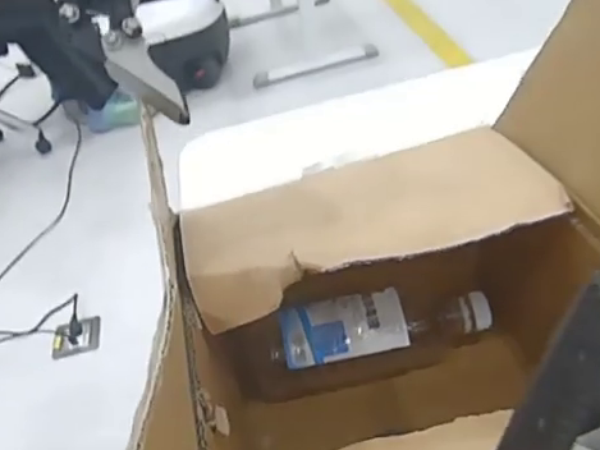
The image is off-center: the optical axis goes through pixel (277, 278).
Question: What translation vector, in centimetres, points from the camera to the bottle? Axes: x right, y down, z forward.
Answer: (4.7, 3.5, 45.1)

